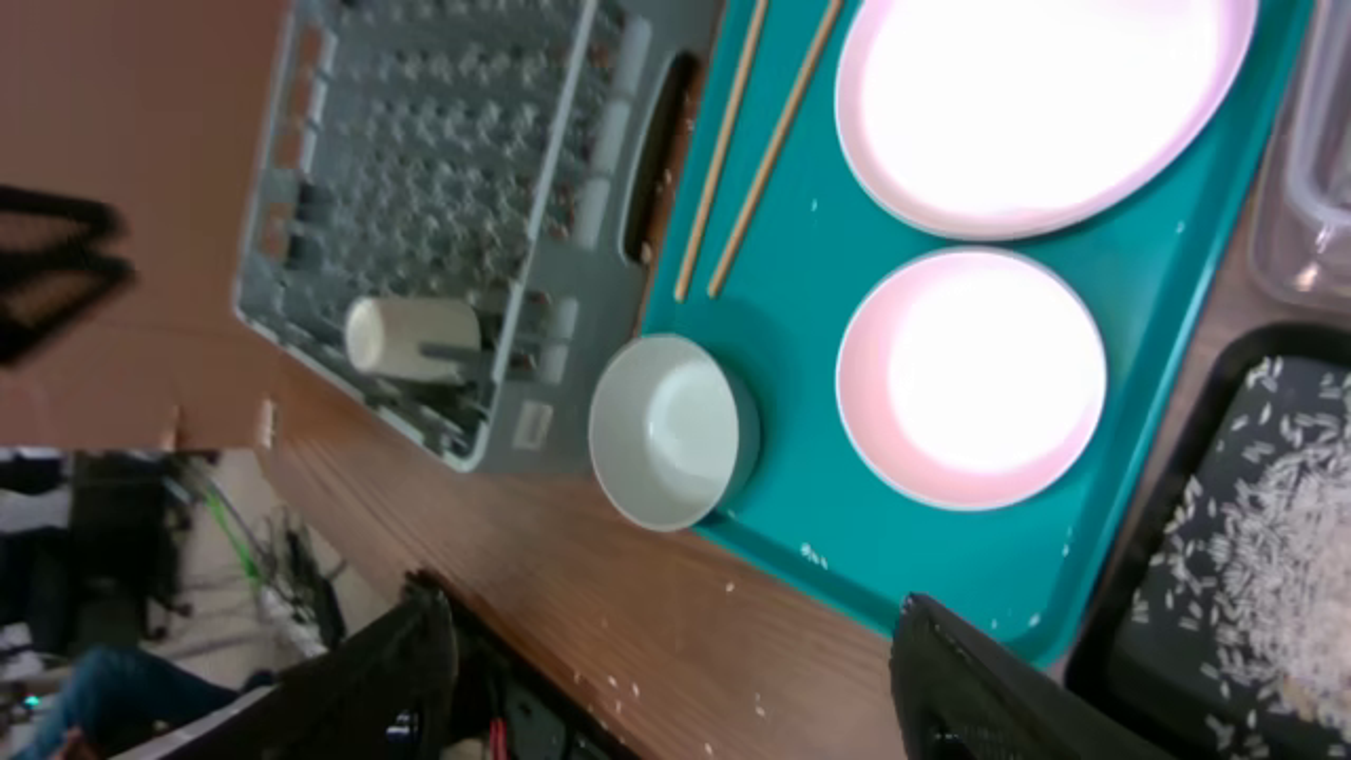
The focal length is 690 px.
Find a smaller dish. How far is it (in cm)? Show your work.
Pixel: (672, 408)
Endpoints: (606, 493), (727, 372)
Apparent size = √((727 − 606)² + (493 − 372)²) = 171 px
Actual size ≈ 11.3 cm
Depth = focal length × actual size ÷ apparent size = 690 × 11.3 ÷ 171 = 45.6 cm
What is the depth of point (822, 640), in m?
0.40
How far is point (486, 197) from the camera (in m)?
0.61
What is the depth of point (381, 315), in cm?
51.9
